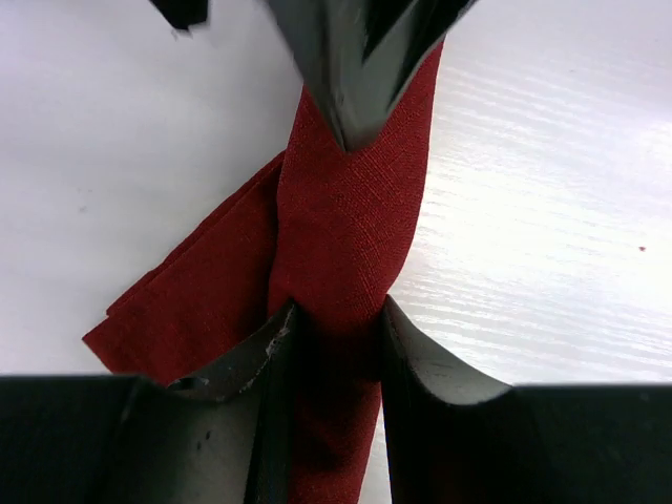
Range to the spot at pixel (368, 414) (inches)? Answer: roughly 5.6 inches
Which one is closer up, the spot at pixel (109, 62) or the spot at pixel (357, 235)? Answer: the spot at pixel (357, 235)
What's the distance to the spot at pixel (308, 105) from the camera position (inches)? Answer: roughly 5.4 inches
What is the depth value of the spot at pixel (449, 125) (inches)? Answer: roughly 6.5 inches
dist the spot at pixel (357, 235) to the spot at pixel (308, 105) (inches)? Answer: roughly 1.8 inches
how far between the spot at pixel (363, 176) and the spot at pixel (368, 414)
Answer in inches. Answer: roughly 3.2 inches
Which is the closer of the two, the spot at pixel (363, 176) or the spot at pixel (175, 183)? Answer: the spot at pixel (363, 176)
